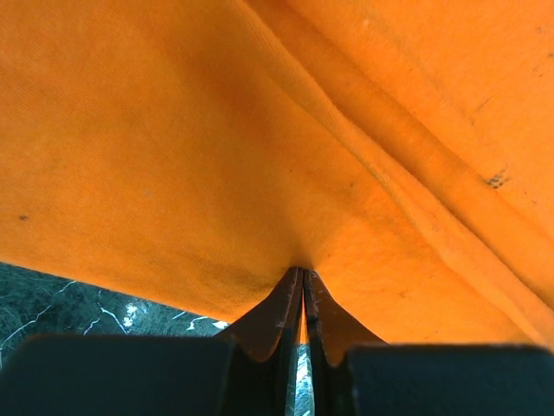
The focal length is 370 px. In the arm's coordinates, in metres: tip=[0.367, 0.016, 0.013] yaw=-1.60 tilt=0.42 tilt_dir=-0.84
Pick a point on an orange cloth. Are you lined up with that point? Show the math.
Orange cloth: at (405, 149)
Going straight down, the gripper lands at: (299, 278)
Error right in the picture ≈ 0.041 m
Error up in the picture ≈ 0.049 m
Picture right, in the arm's axes = (cos(yaw), sin(yaw)) = (cos(-1.60), sin(-1.60)) = (-0.029, -1.000)
Picture up, in the arm's axes = (-sin(yaw), cos(yaw)) = (1.000, -0.029)
Move = error right · picture right + error up · picture up = 0.041 · (-0.029, -1.000) + 0.049 · (1.000, -0.029) = (0.048, -0.042) m
Target = tip + move = (0.367, 0.016) + (0.048, -0.042) = (0.415, -0.026) m
Distance to move = √(0.048² + (-0.042)²) = 0.064 m
Lined up (within 0.02 m)? 0.064 ≥ 0.02, so no
